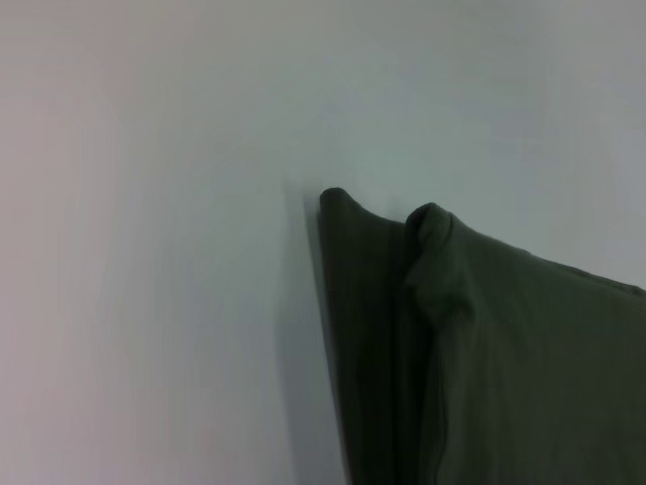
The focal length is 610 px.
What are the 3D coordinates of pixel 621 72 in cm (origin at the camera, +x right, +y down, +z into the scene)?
(30.7, -17.6, 62.6)

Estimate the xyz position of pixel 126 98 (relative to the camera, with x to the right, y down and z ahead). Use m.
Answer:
(-0.067, -0.052, 0.217)

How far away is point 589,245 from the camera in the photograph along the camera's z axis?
40.4 centimetres

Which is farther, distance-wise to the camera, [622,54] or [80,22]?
[622,54]

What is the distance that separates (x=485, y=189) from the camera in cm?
34.9

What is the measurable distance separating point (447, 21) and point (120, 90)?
27.1 cm

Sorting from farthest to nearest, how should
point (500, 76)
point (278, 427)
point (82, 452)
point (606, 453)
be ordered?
point (500, 76), point (606, 453), point (278, 427), point (82, 452)

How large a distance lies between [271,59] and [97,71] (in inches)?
3.46

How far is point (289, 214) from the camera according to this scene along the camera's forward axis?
0.24 m

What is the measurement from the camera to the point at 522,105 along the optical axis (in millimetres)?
434

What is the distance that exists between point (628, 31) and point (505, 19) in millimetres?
322

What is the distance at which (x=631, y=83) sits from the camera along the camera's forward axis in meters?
0.63

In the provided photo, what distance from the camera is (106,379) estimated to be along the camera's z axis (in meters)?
0.17

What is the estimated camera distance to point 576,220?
0.41 metres

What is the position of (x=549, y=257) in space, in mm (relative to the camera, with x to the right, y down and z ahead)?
(137, 6, 363)

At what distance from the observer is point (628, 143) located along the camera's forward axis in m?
0.54

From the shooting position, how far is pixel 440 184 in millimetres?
322

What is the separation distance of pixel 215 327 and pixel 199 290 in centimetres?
1.3

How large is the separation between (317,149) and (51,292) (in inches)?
5.36

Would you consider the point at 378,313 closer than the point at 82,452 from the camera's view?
No

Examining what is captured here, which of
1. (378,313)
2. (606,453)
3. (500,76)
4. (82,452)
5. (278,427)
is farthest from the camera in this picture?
(500,76)

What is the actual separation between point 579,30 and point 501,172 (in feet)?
1.03

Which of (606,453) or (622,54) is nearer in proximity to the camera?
(606,453)
